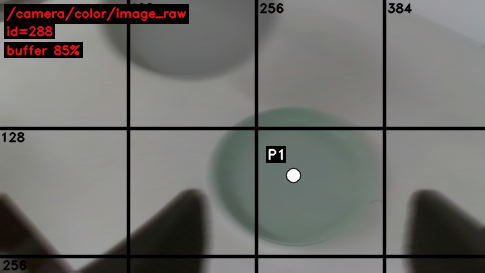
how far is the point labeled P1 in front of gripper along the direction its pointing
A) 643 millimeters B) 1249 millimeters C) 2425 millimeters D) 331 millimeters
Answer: D) 331 millimeters
